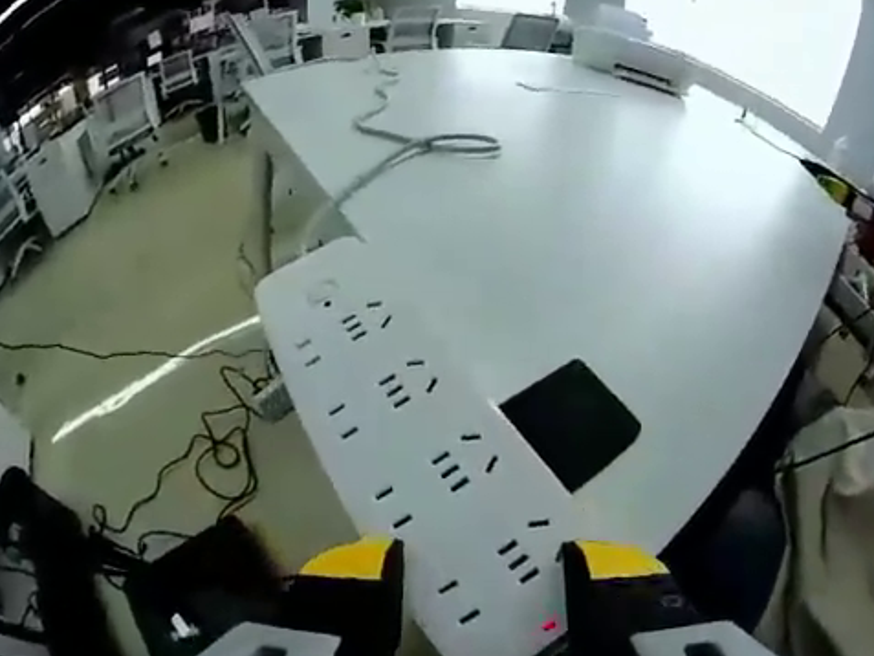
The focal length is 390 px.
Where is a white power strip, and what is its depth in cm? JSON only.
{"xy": [427, 470], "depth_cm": 13.9}
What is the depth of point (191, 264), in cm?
130.8
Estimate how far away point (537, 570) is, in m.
0.119
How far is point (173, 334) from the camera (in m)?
1.076
